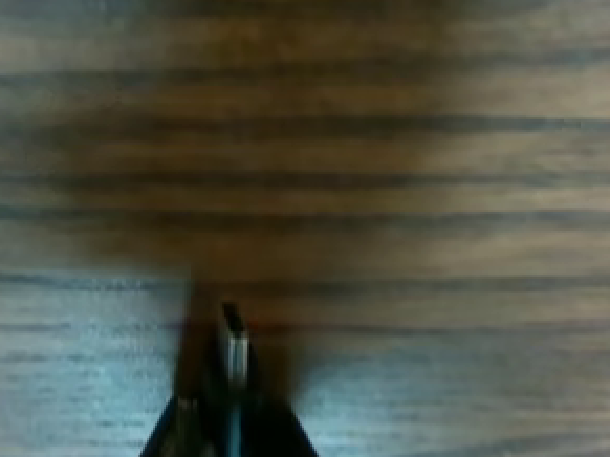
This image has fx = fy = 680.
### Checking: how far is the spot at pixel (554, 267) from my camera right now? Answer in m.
0.090 metres

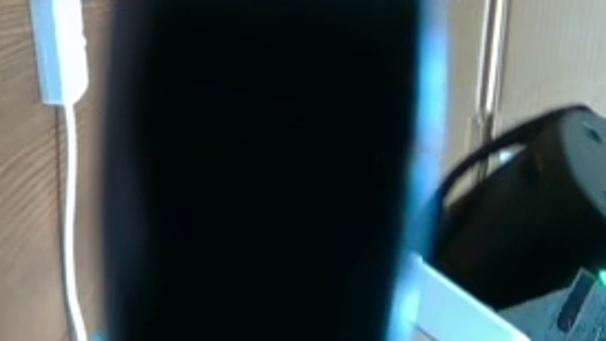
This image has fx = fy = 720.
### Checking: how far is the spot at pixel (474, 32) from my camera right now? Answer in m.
0.913 metres

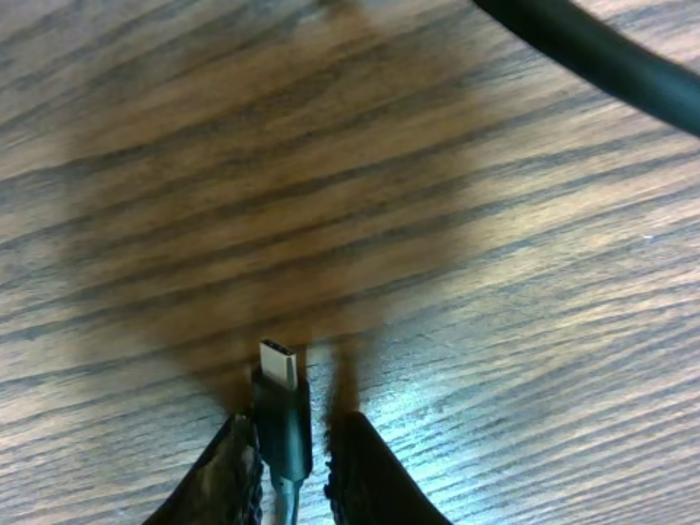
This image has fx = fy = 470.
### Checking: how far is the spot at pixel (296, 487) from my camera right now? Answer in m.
0.097 metres

